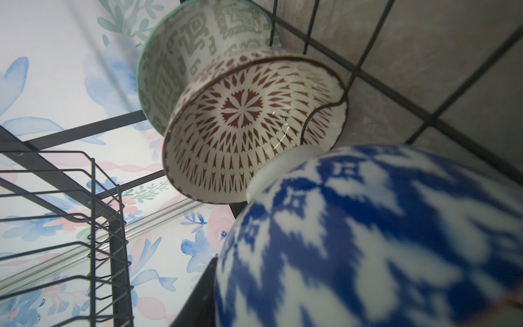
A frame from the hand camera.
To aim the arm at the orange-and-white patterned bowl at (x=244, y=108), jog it 0.1 cm to the left and 6.0 cm up.
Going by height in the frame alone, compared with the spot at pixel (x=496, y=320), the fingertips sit higher.
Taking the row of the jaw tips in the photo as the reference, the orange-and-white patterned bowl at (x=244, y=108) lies above it.
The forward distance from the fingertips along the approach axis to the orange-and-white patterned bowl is 8.1 cm.
